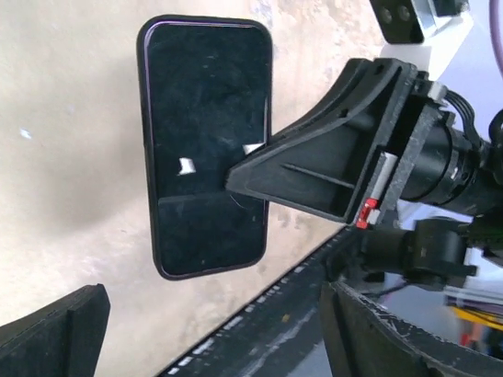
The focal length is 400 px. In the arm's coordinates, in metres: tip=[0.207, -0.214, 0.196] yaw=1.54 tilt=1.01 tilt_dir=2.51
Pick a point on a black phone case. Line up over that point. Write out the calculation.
Black phone case: at (206, 20)
Spot straight below the gripper: (49, 246)
Gap right in the image ≈ 0.037 m
Gap up in the image ≈ 0.127 m
Image right, in the arm's axes = (cos(yaw), sin(yaw)) = (cos(1.54), sin(1.54)) = (0.031, 1.000)
Image up, in the arm's axes = (-sin(yaw), cos(yaw)) = (-1.000, 0.031)
Move = gap right × image right + gap up × image up = 0.037 × (0.031, 1.000) + 0.127 × (-1.000, 0.031) = (-0.126, 0.041) m
New position = tip + move = (0.207, -0.214) + (-0.126, 0.041) = (0.081, -0.173) m
Length of the move = √((-0.126)² + 0.041²) = 0.133 m
Already lined up (within 0.02 m)? 0.133 ≥ 0.02, so no
